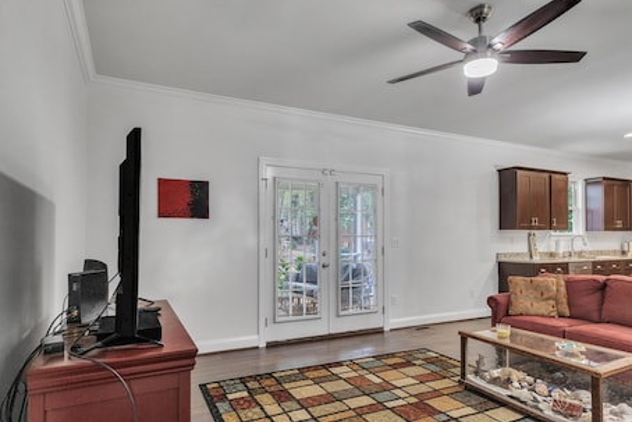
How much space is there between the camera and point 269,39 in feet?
9.92

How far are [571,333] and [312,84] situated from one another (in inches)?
125

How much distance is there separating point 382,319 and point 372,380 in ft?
5.95

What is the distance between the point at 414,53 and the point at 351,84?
0.80m

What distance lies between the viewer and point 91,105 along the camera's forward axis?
3754 mm

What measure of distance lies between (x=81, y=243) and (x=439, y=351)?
360 cm

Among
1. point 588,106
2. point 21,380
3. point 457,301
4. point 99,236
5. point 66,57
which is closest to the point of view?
point 21,380

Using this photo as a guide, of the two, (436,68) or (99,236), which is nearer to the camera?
(436,68)

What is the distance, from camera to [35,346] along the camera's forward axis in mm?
1683

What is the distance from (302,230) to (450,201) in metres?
2.37

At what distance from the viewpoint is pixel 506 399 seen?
2741mm

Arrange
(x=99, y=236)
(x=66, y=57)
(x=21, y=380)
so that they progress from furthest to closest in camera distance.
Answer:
1. (x=99, y=236)
2. (x=66, y=57)
3. (x=21, y=380)

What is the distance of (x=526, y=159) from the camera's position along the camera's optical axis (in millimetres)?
6445

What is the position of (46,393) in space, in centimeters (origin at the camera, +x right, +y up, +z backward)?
(-71, -48, -102)

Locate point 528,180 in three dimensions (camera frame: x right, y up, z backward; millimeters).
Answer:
(3221, 452, -5940)

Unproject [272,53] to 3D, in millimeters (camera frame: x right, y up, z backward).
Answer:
(-346, 1249, -3241)

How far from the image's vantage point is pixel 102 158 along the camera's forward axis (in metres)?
3.74

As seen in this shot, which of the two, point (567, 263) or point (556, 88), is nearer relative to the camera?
point (556, 88)

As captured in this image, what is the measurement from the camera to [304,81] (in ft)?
12.5

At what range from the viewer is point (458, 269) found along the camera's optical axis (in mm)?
5676

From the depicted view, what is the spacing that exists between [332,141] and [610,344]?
134 inches

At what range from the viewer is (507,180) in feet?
19.5

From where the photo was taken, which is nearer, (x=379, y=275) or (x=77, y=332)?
(x=77, y=332)
